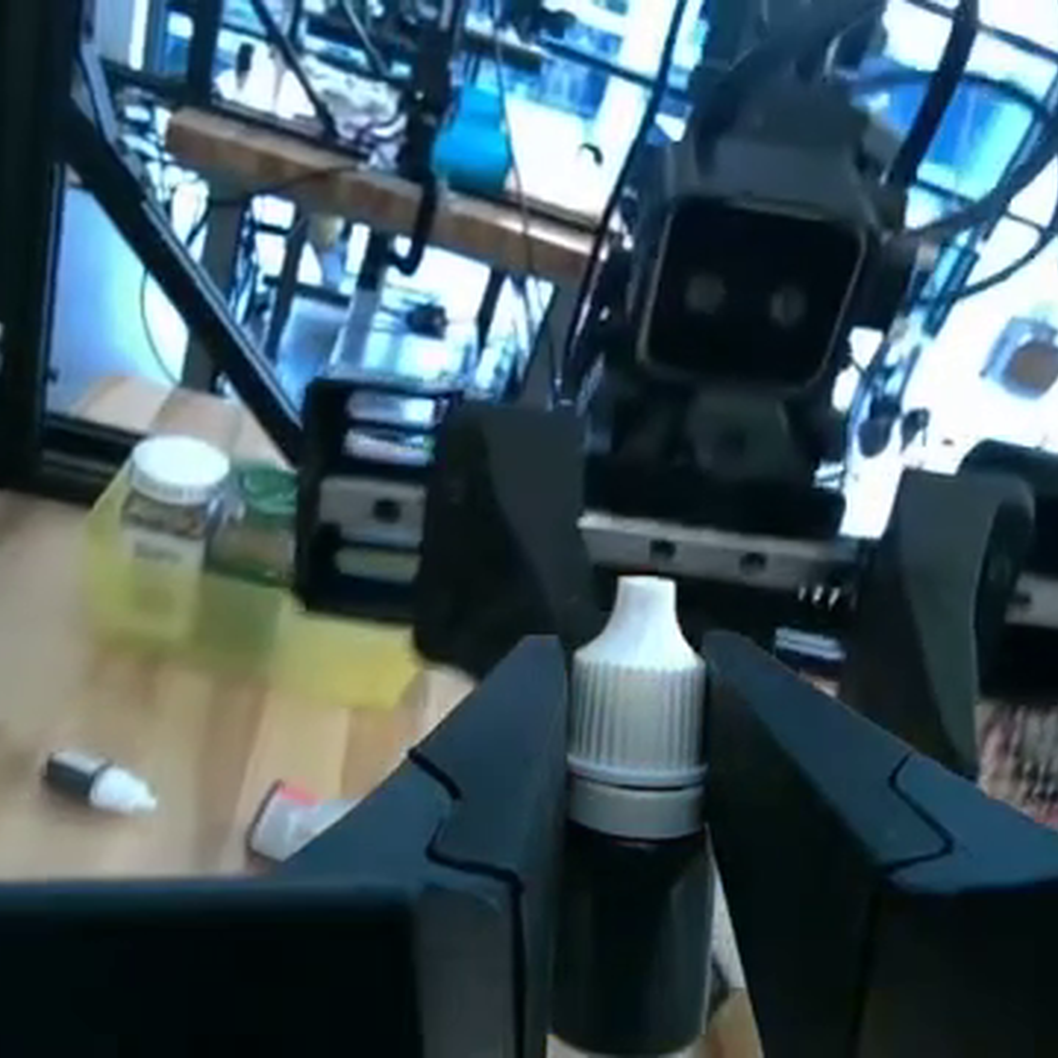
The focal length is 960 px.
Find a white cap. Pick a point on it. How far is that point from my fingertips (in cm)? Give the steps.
Where the fingertips would meet: pixel (651, 685), depth ≈ 10.9 cm
White cap: pixel (174, 468), depth ≈ 46.0 cm
Forward = object depth − fingertip depth = 46.0 − 10.9 = 35.1 cm
Right of the fingertips ≈ -19.5 cm
Down from the fingertips ≈ -4.4 cm
Total distance = √(forward² + right² + down²) = √(35.1² + (-19.5)² + (-4.4)²) = 40.4 cm
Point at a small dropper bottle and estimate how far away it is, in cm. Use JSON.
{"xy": [639, 868], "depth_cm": 9.2}
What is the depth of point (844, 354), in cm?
21.0
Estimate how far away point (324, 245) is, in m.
2.89
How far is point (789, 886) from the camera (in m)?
0.07
